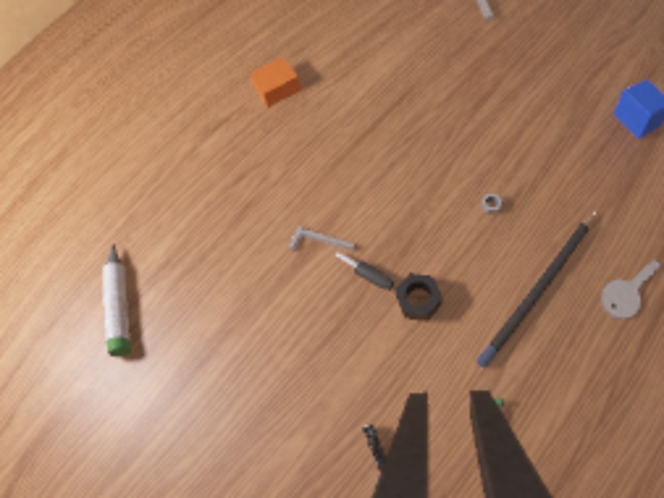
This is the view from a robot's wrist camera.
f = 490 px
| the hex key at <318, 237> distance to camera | 33.1cm |
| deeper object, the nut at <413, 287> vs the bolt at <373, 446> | the nut |
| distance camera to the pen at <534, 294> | 28.0cm |
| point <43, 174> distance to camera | 43.0cm |
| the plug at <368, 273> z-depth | 30.7cm |
